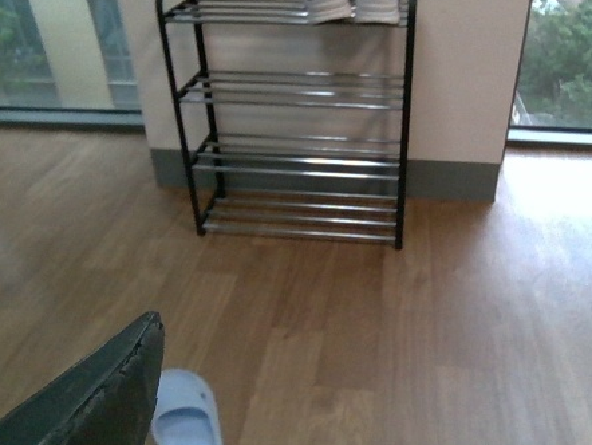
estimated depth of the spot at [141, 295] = 1.00 meters.
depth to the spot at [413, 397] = 0.76 meters.
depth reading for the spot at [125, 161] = 1.47 meters.
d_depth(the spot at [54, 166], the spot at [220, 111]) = 0.25 meters.
